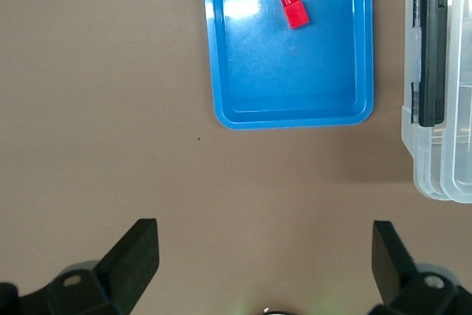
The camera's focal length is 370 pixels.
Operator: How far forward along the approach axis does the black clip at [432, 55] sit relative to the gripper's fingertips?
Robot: about 28.7 cm
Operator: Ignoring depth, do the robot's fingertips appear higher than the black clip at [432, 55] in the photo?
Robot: no
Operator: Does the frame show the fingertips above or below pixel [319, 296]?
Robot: above
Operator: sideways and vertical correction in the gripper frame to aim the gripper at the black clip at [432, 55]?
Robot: right by 18.6 cm, then up by 9.8 cm
